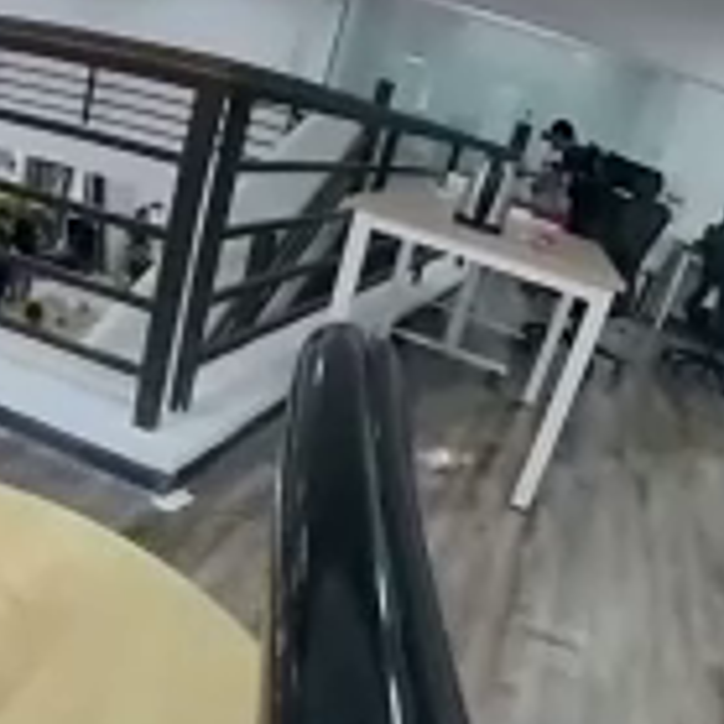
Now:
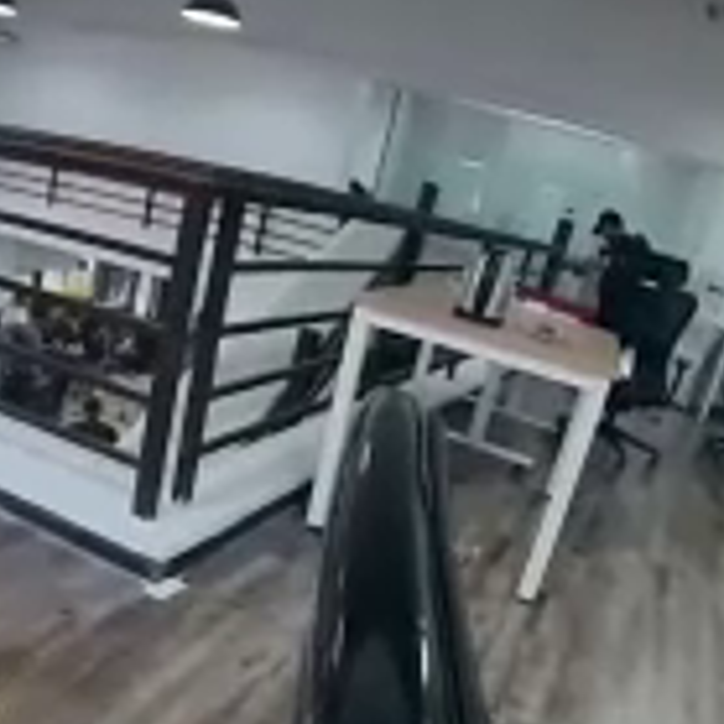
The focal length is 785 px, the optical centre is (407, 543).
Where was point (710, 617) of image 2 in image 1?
[690, 524]
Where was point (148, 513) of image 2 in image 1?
[150, 423]
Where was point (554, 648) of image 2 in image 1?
[552, 553]
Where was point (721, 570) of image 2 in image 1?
[694, 478]
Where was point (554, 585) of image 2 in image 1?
[546, 494]
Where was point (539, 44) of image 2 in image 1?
out of view
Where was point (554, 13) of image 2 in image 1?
out of view
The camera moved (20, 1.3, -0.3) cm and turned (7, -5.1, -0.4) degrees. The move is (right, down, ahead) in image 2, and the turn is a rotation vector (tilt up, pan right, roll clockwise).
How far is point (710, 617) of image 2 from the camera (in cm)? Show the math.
Match in image 1: (690, 524)
Lens distortion: too large to triangulate
Depth by eye ≈ 264.5 cm
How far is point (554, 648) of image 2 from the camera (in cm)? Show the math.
Match in image 1: (552, 553)
Lens distortion: small
With the camera's turn undone = (552, 553) rotated by (-7, 5.1, 0.4) degrees = (627, 652)
Shift in x = 627 - 554 = 73 px
Pixels from centre = 627 - 407 = 220 px
Depth = (focal length · move right - pixels from centre · move ahead) / shift = (785 · 20 - 220 · (-0.3)) / 73 = (15700 - (-66)) / 73 = 15766 / 73 = 216.0 cm
